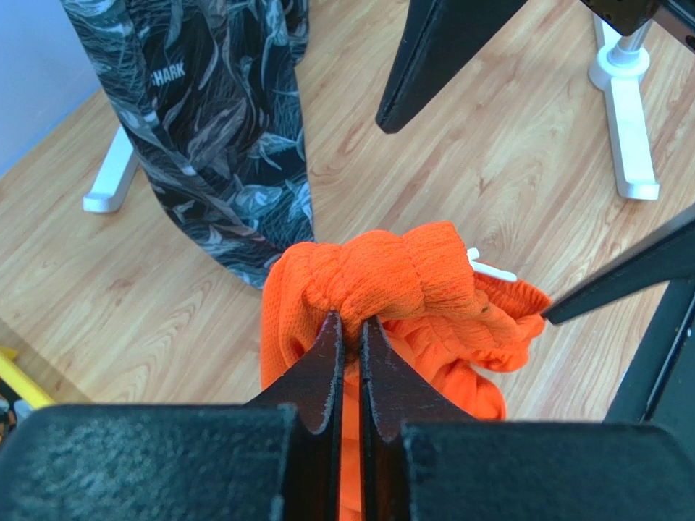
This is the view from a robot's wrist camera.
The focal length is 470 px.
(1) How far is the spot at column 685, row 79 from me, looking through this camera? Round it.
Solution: 54 cm.
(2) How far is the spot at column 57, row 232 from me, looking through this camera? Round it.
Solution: 54 cm.
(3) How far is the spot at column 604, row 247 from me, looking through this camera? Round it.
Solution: 46 cm.
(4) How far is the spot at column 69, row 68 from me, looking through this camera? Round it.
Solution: 59 cm.
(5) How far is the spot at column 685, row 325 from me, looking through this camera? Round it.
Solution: 42 cm.
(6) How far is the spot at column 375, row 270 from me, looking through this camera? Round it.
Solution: 13 cm.
